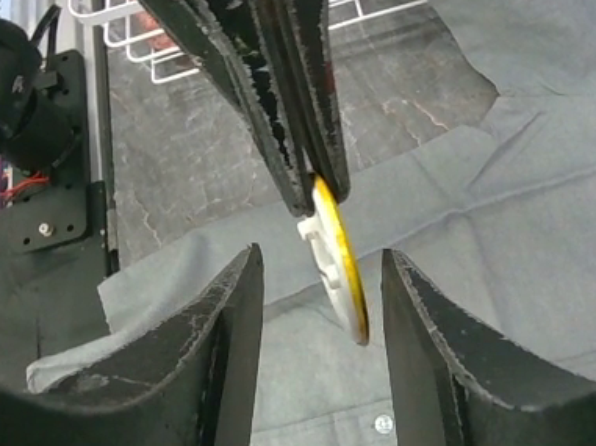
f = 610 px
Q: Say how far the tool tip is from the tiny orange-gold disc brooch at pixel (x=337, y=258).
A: 14 millimetres away.
